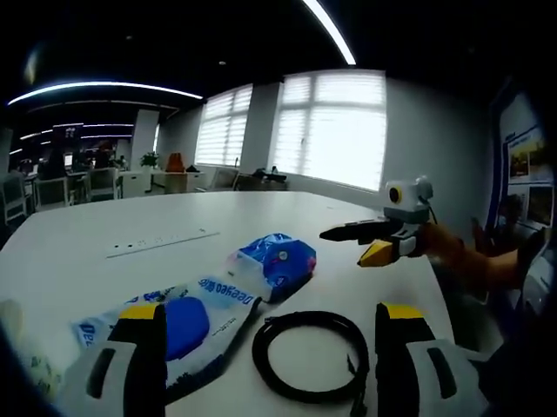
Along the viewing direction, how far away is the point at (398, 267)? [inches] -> about 16.0 in
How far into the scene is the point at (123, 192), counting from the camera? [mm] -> about 2296 mm
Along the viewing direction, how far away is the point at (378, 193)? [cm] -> about 191.2 cm
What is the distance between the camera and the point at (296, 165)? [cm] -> about 257.4 cm
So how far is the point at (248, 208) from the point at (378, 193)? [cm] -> about 175.6 cm
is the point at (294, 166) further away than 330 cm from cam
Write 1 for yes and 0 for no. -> 0
